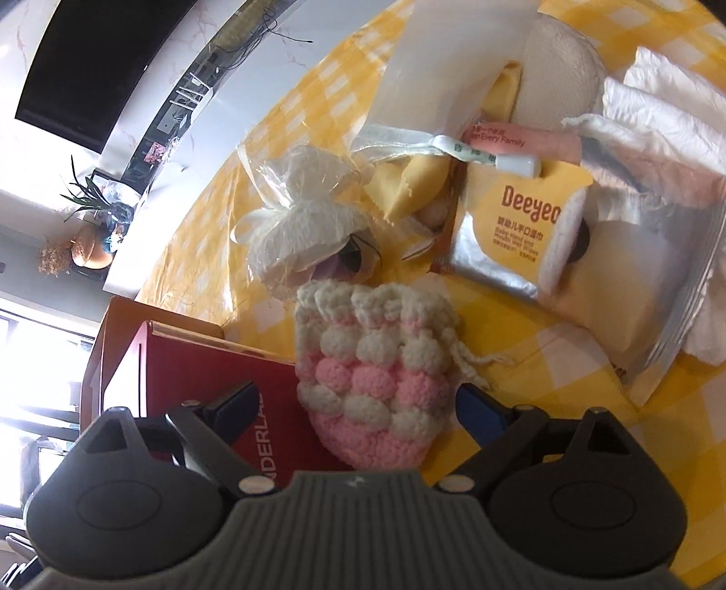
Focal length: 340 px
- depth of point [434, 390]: 4.5 inches.
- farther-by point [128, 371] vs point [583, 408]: 0.9 inches.
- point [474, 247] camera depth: 5.4 inches.
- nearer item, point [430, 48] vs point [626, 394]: Point [626, 394].
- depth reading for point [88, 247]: 67.2 inches.
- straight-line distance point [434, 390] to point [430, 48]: 7.0 inches.
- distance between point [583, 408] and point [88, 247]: 98.5 inches.
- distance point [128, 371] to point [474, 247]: 6.6 inches.
